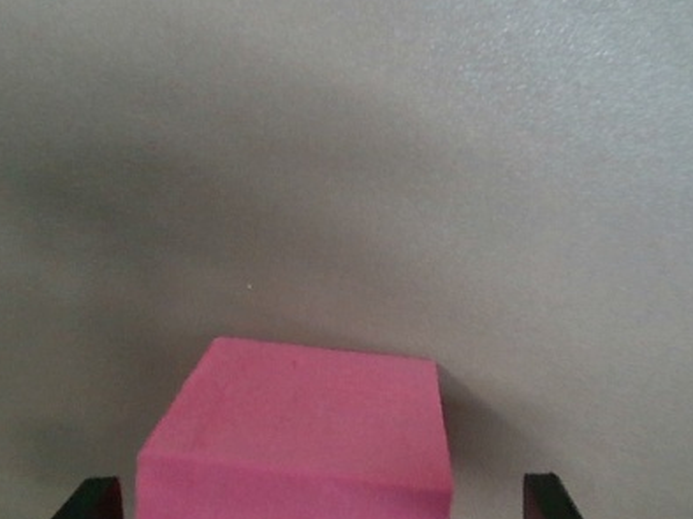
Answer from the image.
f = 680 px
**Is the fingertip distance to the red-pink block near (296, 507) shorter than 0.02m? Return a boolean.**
false

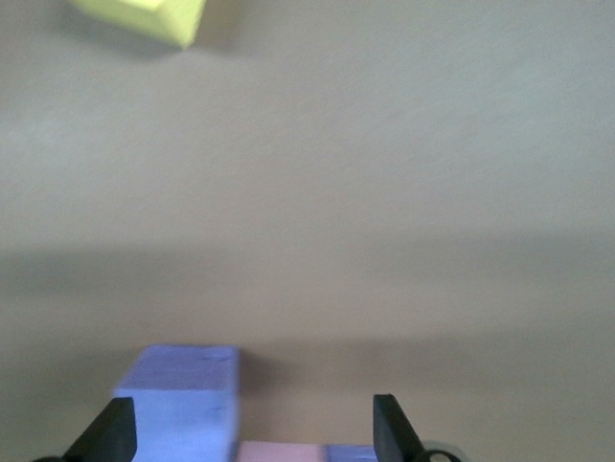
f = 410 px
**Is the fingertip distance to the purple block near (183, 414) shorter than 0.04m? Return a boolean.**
false

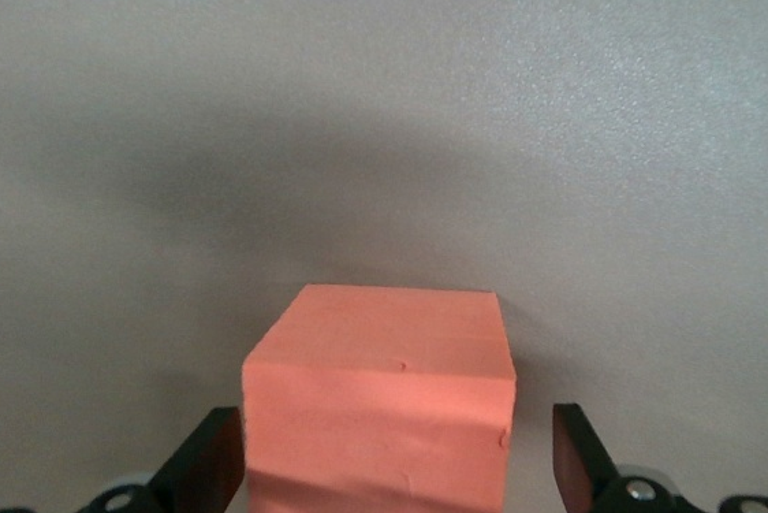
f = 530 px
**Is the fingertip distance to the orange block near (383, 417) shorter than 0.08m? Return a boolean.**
true

